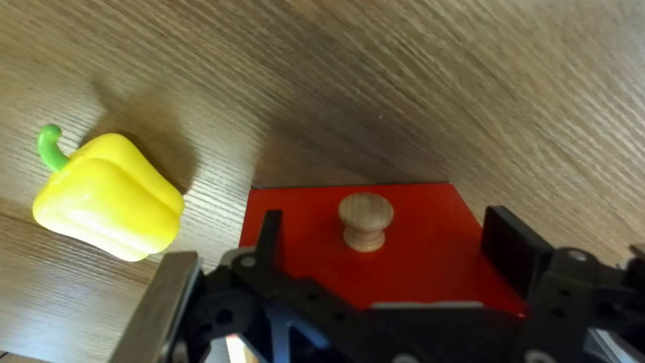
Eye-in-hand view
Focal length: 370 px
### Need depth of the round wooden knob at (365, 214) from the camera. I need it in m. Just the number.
0.162

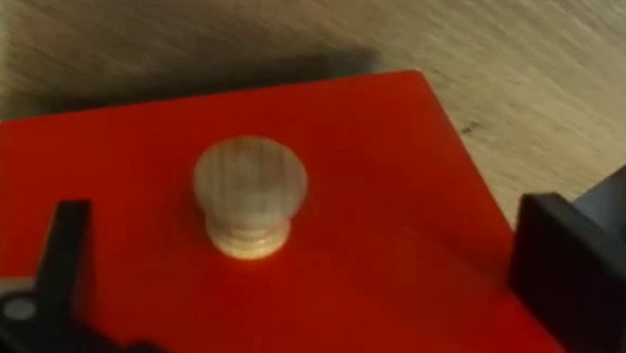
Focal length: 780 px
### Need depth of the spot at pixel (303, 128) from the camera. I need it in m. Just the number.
0.204

